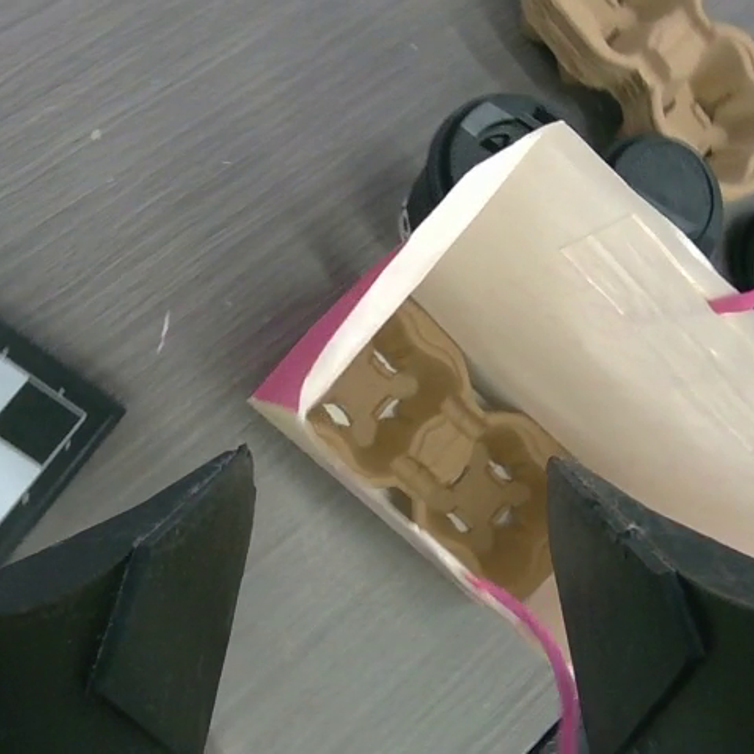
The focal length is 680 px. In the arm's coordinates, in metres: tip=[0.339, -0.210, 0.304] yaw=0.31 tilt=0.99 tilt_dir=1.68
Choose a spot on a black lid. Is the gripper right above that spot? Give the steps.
Black lid: pixel (660, 165)
Spot straight below the gripper: (268, 446)
Gap right in the image ≈ 0.204 m
Gap up in the image ≈ 0.158 m
Image right, in the arm's axes = (cos(yaw), sin(yaw)) = (cos(0.31), sin(0.31)) = (0.952, 0.305)
Image up, in the arm's axes = (-sin(yaw), cos(yaw)) = (-0.305, 0.952)
Move = gap right × image right + gap up × image up = 0.204 × (0.952, 0.305) + 0.158 × (-0.305, 0.952) = (0.146, 0.213) m
Target = tip + move = (0.339, -0.210) + (0.146, 0.213) = (0.485, 0.003) m
Length of the move = √(0.146² + 0.213²) = 0.258 m
Lined up (within 0.02 m)? 0.258 ≥ 0.02, so no
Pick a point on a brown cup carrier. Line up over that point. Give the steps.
Brown cup carrier: pixel (401, 423)
Spot straight below the gripper: (268, 446)
Gap right in the image ≈ 0.079 m
Gap up in the image ≈ 0.015 m
Image right, in the arm's axes = (cos(yaw), sin(yaw)) = (cos(0.31), sin(0.31)) = (0.952, 0.305)
Image up, in the arm's axes = (-sin(yaw), cos(yaw)) = (-0.305, 0.952)
Move = gap right × image right + gap up × image up = 0.079 × (0.952, 0.305) + 0.015 × (-0.305, 0.952) = (0.071, 0.038) m
Target = tip + move = (0.339, -0.210) + (0.071, 0.038) = (0.410, -0.172) m
Length of the move = √(0.071² + 0.038²) = 0.081 m
Lined up already (within 0.02 m)? 0.081 ≥ 0.02, so no
